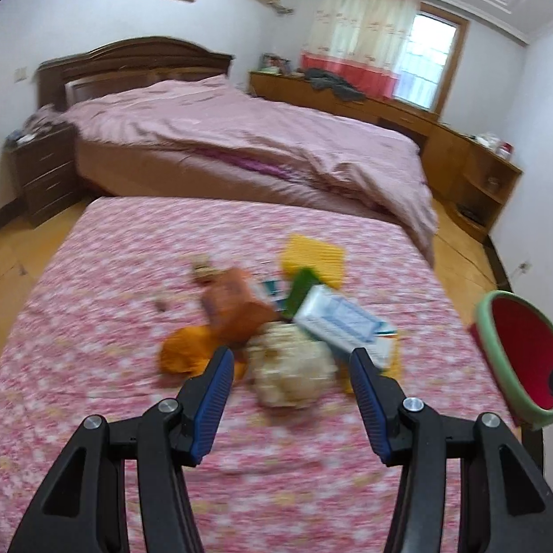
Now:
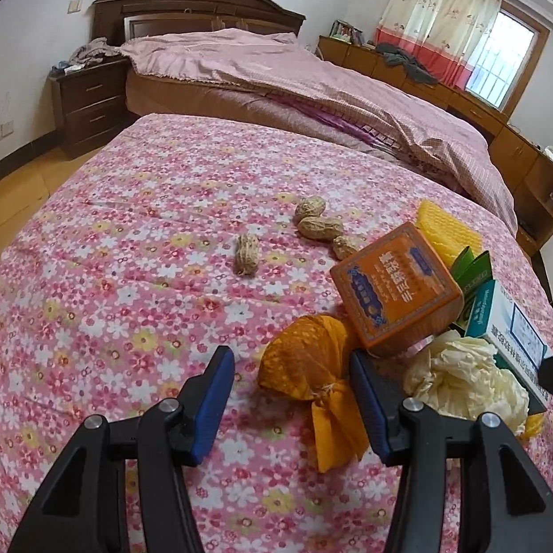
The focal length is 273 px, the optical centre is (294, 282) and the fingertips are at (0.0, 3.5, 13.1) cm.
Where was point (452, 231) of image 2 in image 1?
[312, 253]
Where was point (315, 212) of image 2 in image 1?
[202, 264]
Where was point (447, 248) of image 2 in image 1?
[299, 268]
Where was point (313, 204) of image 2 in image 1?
[200, 260]
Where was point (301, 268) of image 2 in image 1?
[193, 300]
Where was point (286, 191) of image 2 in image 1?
[189, 252]
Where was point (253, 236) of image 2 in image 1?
[166, 287]
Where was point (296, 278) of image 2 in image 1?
[190, 307]
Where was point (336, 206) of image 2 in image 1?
[223, 255]
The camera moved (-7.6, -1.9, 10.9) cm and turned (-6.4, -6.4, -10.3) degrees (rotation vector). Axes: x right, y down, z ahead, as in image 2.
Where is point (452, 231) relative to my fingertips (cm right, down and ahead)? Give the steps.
Same point in image 1: (312, 253)
Lens distortion: too large to triangulate
Depth by eye ≈ 22.3 cm
Right of the camera ≈ 14.8 cm
Down from the camera ≈ -4.8 cm
From the fingertips = (right, down, depth) - fingertips = (14.8, -4.8, 22.3) - (0.0, 3.5, 13.1) = (14.8, -8.3, 9.2) cm
Would the fingertips close on that exact spot? no
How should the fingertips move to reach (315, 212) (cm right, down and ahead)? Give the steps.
Same point in image 1: (202, 264)
Lens distortion: small
Corrected for the turn = (202, 264) rotated by (6.4, 6.4, 10.3) degrees = (241, 221)
Shift in x = 241 - 315 = -74 px
Pixels from centre = 241 - 294 = -53 px
Depth = (focal length × move right - pixels from centre × move ahead) / shift = (273 × (-7.6) - (-53) × 10.9) / (-74) = (-2074.8 - (-577.7)) / (-74) = -1497.1 / (-74) = 20.2 cm
Right of the camera ≈ 1.6 cm
Down from the camera ≈ -5.3 cm
From the fingertips = (right, down, depth) - fingertips = (1.6, -5.3, 20.2) - (0.0, 3.5, 13.1) = (1.6, -8.8, 7.1) cm
Would the fingertips close on that exact spot? no
